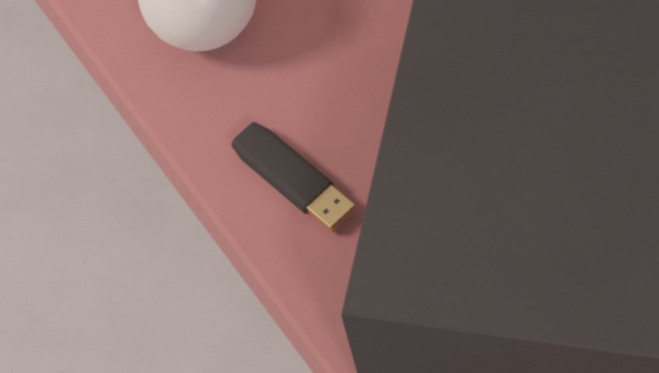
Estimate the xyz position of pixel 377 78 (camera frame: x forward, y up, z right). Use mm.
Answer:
(838, 39, 17)

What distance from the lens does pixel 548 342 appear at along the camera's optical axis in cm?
71.5

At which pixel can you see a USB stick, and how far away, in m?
(292, 176), 0.814 m

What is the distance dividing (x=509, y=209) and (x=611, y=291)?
4.3cm

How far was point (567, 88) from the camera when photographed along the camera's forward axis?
2.483 ft

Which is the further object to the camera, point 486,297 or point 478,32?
point 478,32

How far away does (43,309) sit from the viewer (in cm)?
153.8

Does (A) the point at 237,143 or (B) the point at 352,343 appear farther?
(A) the point at 237,143

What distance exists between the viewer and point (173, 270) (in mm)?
1540

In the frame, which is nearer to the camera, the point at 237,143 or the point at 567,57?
the point at 567,57

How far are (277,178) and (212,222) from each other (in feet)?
0.096

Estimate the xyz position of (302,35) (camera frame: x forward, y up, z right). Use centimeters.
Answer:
(85.1, 5.5, -1.0)

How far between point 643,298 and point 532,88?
0.083 metres

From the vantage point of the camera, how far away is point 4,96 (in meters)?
1.623

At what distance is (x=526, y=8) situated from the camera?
773mm

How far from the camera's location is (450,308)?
0.724 meters

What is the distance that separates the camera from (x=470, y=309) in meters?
0.723

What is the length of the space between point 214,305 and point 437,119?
2.561 ft
